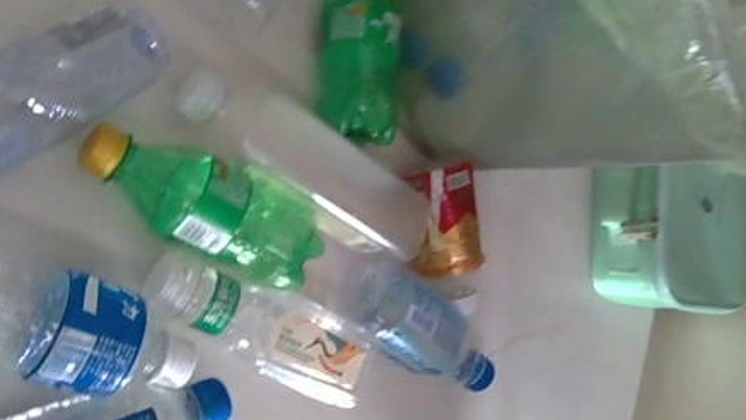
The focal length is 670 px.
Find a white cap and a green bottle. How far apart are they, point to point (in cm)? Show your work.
White cap: at (200, 94), depth ≈ 41.5 cm
Green bottle: at (215, 205), depth ≈ 39.9 cm
Gap in the image plane ≈ 7.1 cm
Depth gap = 41.5 - 39.9 = 1.6 cm
Total distance = √(gap in the image plane² + depth gap²) = √(7.1² + 1.6²) = 7.3 cm
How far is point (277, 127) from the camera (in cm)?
44.0
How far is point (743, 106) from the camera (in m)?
0.367
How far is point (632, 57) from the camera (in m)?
0.387
